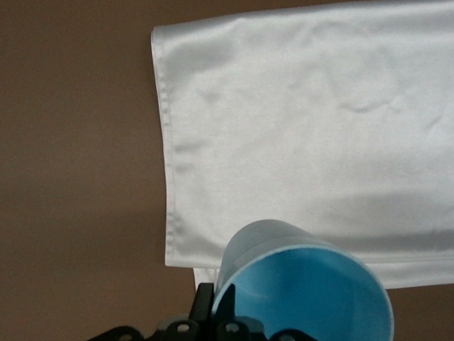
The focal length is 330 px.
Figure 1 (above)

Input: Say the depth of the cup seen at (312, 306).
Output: 19.2 cm
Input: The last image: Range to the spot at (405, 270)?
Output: 40.8 cm
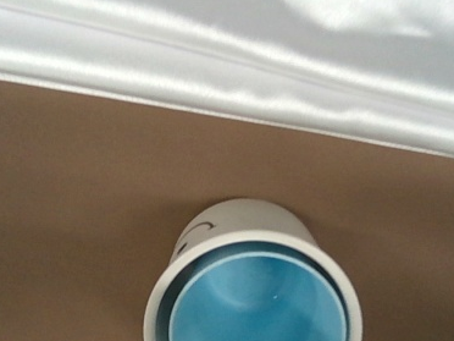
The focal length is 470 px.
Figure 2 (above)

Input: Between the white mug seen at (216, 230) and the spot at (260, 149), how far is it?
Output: 8.2 cm
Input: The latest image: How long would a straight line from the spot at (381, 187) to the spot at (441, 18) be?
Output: 9.3 cm
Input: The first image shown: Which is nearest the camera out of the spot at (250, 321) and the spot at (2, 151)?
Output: The spot at (250, 321)
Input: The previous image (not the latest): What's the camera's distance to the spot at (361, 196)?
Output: 41.4 cm
